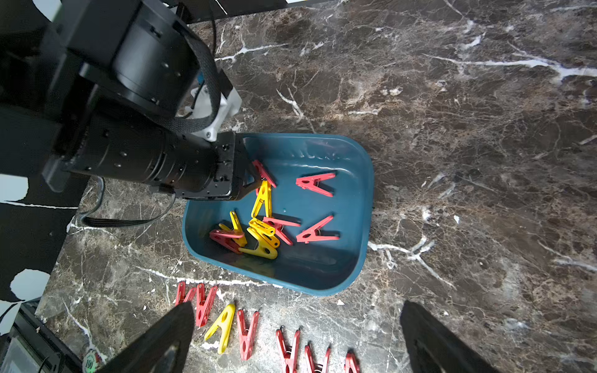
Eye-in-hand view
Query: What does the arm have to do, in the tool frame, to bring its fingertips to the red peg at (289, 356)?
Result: left 0.9 cm, down 20.2 cm and forward 8.6 cm
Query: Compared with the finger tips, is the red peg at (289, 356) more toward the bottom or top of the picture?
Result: bottom
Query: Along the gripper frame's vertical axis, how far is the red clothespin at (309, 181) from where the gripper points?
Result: down 3.4 cm
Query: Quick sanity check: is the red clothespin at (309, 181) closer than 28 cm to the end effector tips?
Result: yes
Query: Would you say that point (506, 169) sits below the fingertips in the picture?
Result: no
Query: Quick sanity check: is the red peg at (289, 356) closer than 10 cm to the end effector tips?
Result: no
